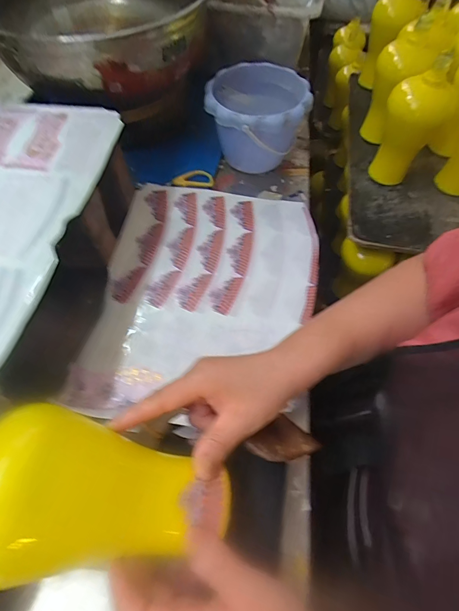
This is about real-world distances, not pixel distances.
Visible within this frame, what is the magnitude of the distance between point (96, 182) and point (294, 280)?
0.901 feet

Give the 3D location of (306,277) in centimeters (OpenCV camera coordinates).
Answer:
(10.6, -3.9, 47.6)

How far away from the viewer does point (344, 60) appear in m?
1.262

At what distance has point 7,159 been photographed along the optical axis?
15.68 inches

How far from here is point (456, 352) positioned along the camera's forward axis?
239mm

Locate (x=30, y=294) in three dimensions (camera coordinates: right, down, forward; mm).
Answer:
(-183, -10, 316)

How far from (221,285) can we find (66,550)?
12.81 inches

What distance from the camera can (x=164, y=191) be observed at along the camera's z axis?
55.0cm

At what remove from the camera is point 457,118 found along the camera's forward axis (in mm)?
584

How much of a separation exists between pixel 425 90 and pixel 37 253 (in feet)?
1.980

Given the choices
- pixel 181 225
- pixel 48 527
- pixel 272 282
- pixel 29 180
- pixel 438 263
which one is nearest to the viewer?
pixel 48 527

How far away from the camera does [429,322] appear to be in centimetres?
32.3

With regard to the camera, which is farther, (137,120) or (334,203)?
(334,203)

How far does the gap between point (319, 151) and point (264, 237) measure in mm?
702

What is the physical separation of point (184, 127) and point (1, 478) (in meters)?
0.564

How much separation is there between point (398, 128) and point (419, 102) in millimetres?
48

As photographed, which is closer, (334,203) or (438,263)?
(438,263)

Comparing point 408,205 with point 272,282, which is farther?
point 408,205

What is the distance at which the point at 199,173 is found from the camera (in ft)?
1.835

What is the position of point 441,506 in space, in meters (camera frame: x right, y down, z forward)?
(0.133, 0.126, 0.214)

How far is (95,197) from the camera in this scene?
1.331 feet

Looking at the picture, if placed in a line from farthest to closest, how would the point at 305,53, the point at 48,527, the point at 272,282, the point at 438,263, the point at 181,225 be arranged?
the point at 305,53 → the point at 181,225 → the point at 272,282 → the point at 438,263 → the point at 48,527

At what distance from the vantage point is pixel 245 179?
22.70 inches
